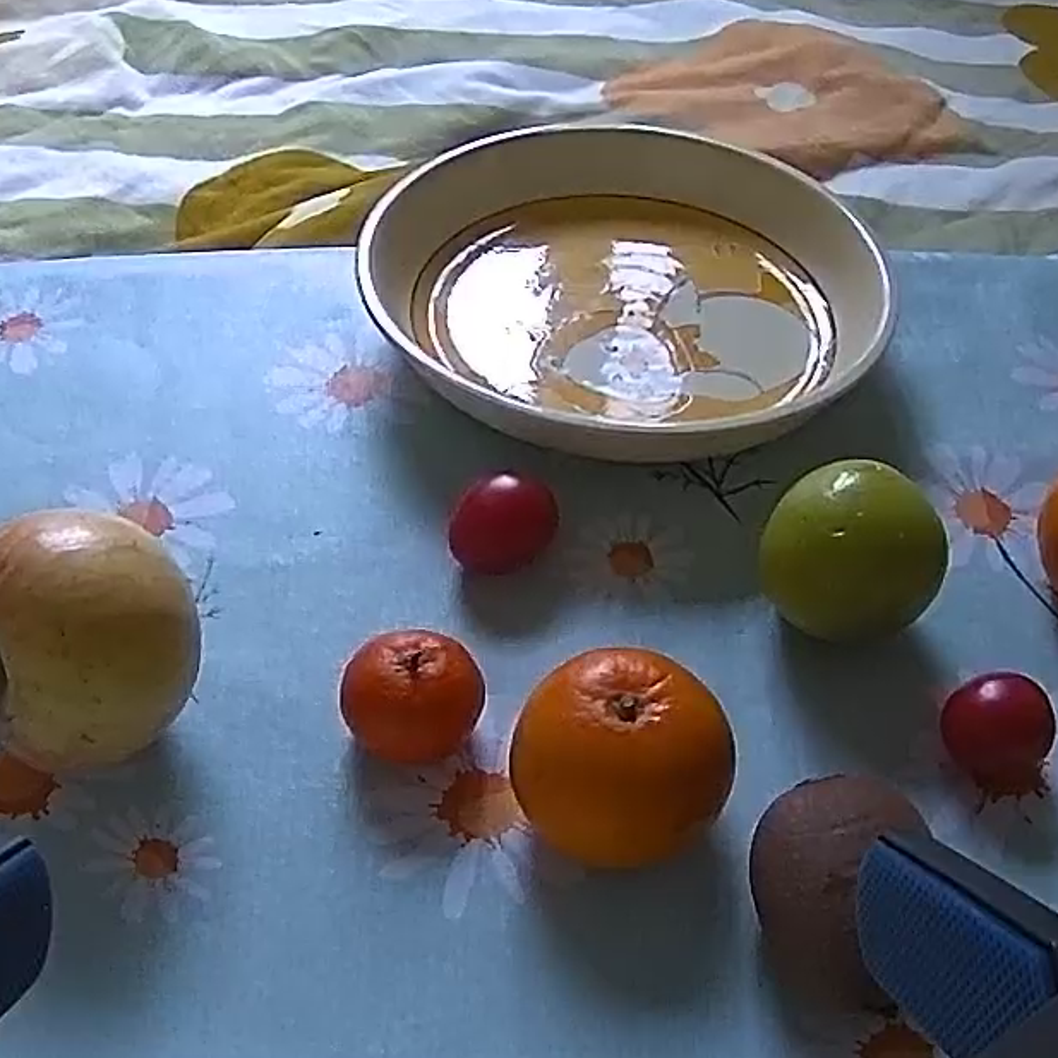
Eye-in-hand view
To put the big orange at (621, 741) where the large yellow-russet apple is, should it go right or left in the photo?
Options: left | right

left

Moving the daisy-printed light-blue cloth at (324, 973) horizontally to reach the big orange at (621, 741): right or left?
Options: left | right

right

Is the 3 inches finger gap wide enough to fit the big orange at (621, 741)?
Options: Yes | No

Yes

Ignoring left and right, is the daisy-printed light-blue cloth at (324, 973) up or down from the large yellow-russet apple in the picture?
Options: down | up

down

